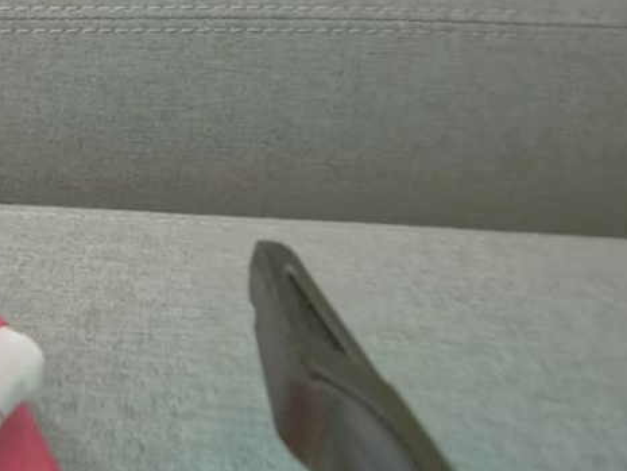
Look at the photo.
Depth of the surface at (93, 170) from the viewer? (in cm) 27.1 cm
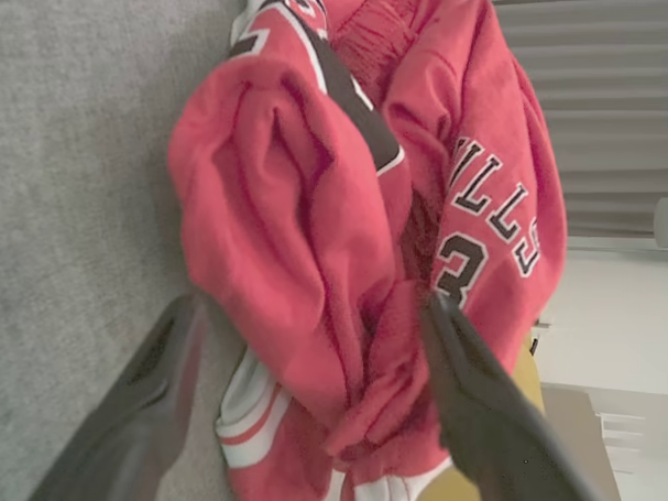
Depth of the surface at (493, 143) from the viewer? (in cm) 17.4 cm
